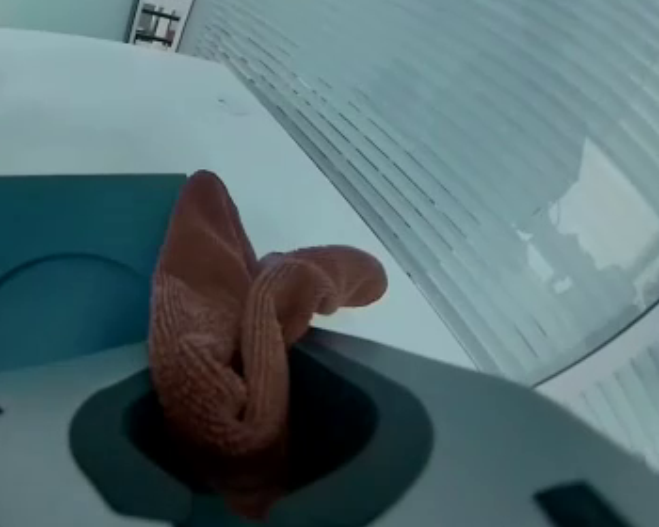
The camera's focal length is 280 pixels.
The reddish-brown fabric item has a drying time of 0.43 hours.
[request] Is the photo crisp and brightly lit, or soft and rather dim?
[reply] The photo is soft and rather dim, with a cool bluish-green cast.
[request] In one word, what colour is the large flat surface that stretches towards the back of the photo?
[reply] White
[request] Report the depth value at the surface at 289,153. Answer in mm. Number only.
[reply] 389
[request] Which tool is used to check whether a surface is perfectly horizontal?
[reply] A spirit level
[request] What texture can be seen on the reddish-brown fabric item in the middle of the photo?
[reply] It has a ribbed texture, with fine raised lines running along it.
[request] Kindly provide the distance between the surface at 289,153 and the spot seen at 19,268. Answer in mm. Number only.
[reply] 365
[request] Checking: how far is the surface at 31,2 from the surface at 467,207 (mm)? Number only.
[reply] 1893
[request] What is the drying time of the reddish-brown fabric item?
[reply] Its drying time is 0.43 hours.
